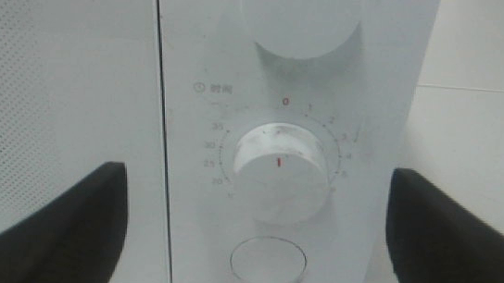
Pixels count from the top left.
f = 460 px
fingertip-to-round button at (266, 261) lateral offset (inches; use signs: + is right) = +0.1
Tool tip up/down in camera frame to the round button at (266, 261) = down
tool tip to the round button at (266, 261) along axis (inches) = 2.7
